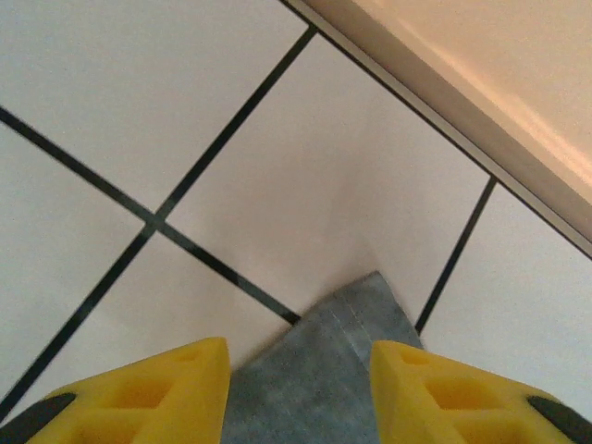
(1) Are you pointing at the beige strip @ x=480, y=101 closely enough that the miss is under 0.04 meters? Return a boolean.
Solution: false
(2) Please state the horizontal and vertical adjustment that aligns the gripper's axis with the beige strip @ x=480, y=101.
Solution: right by 7.4 centimeters; up by 5.1 centimeters
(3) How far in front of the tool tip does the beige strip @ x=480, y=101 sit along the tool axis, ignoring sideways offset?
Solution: 8.6 centimeters
